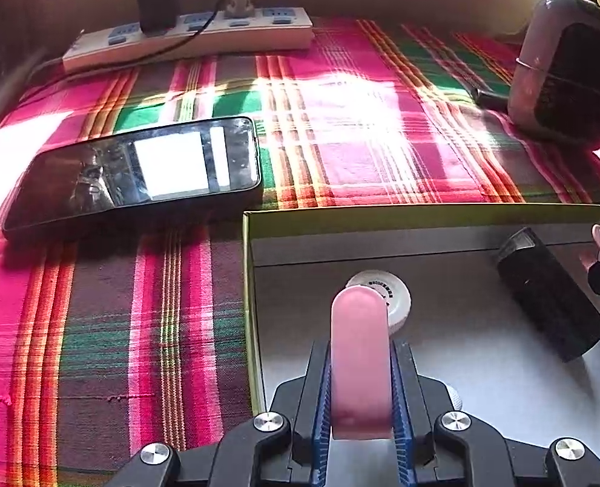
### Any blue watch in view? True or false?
False.

### Tell me the distance between the camera and pixel (514, 210). (in centimeters) Tell me briefly.
The depth is 15.9 cm.

### At which pixel can you see a green-rimmed box, and how far away, in centimeters?
(419, 210), 15.3 cm

### At which pixel can you see a power strip, and how far away, in centimeters?
(240, 37), 31.5 cm

